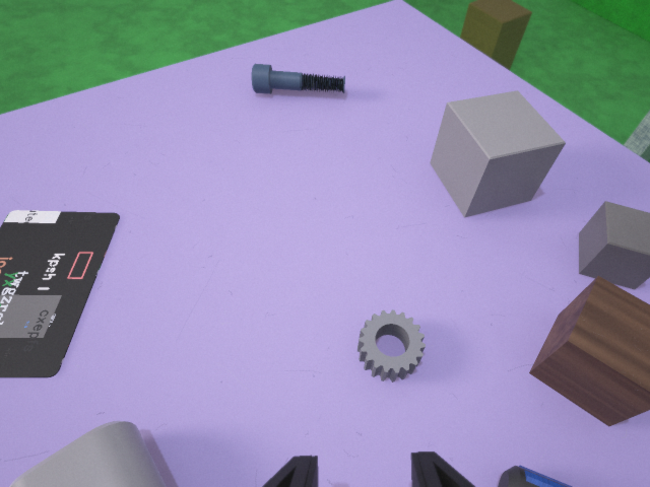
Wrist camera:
> From this vantage point, how far off is the gear seen at x=397, y=331? [centimeters] Return JSON.
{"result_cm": 18.5}
> From this vantage point, how far off is the block seen at x=623, y=246? [centimeters] Return JSON.
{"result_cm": 18.5}
> From this vantage point, how far off is the card seen at x=24, y=296? [centimeters] Return JSON.
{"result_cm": 20.2}
> From this vantage point, how far off is the bolt seen at x=291, y=80? [centimeters] Return JSON.
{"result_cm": 28.2}
> From this vantage point, how far off is the spot at x=256, y=296? [centimeters] Return JSON.
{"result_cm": 20.2}
> From this vantage point, how far off is the cube seen at x=611, y=353? [centimeters] Return JSON.
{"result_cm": 14.6}
> What's the 3D distance the block seen at x=623, y=246 to the cube seen at x=611, y=353? [centimeters] Return JSON.
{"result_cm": 6.5}
